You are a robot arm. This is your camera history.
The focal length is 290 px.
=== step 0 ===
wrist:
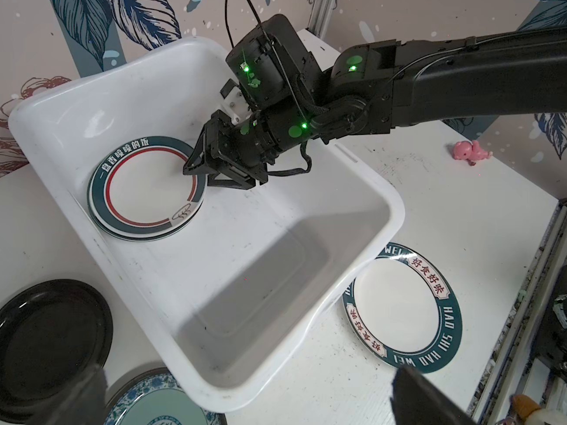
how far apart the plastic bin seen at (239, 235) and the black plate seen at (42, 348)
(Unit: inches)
Approx. 11.5 inches.
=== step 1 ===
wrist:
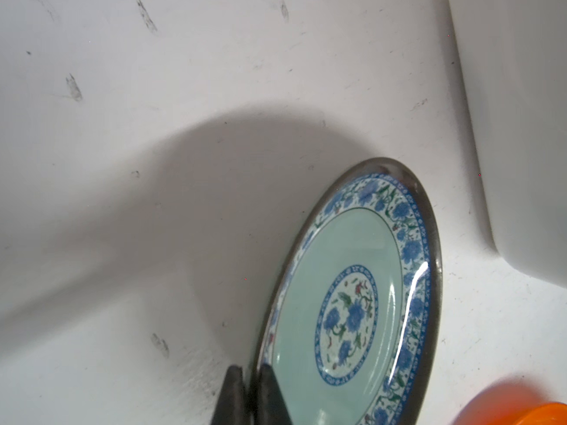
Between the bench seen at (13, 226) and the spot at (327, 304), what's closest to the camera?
The bench seen at (13, 226).
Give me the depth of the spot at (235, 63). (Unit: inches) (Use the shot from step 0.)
Approx. 11.5 inches.
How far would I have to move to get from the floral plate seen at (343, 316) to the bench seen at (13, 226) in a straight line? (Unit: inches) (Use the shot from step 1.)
Approx. 5.8 inches.
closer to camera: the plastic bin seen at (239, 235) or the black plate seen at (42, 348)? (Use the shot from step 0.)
The black plate.
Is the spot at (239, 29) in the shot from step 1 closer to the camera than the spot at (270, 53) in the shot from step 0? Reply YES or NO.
YES.
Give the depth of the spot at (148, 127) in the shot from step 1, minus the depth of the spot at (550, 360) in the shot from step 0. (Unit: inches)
-14.3 inches.
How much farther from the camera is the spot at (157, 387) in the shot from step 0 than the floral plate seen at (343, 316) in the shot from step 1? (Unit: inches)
7.5 inches.
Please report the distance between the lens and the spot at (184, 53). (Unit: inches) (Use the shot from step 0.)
Approx. 18.0 inches.
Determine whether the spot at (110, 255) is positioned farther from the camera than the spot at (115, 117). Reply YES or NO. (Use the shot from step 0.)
NO.
